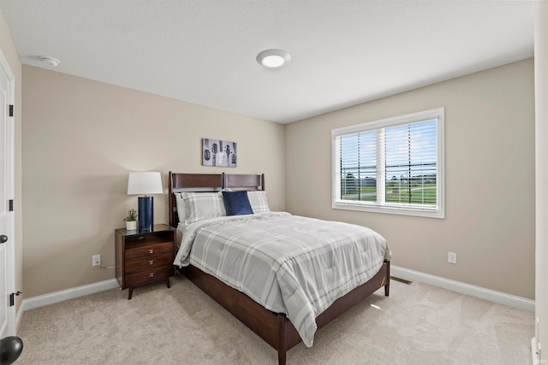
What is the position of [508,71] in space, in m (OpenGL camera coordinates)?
(2.39, 1.14, -2.54)

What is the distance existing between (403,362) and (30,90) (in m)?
4.13

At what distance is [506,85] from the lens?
2551 mm

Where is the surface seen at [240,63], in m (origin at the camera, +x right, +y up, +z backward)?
(-0.35, 1.22, -2.55)

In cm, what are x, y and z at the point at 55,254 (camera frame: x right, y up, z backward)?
(-236, -78, -268)

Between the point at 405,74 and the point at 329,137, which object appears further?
the point at 329,137

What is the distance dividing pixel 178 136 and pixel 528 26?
12.5 ft

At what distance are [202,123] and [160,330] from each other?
2805 mm

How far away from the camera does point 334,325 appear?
2.20 metres

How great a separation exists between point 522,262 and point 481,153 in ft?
3.82

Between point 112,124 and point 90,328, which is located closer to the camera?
point 90,328

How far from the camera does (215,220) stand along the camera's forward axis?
312 centimetres

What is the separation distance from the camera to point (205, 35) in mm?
2061

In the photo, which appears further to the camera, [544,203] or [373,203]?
[373,203]

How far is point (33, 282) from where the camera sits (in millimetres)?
2555

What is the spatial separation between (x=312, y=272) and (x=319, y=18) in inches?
75.8

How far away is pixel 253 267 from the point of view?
197 centimetres

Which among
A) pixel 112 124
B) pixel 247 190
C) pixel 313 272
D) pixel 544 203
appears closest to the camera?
pixel 544 203

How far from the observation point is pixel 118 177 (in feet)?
10.2

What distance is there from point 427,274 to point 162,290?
10.6ft

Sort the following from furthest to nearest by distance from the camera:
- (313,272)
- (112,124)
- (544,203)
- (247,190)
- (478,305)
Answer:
(247,190) > (112,124) > (478,305) > (313,272) > (544,203)

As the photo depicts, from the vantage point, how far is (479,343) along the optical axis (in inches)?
76.6

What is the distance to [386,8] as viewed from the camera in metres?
1.75
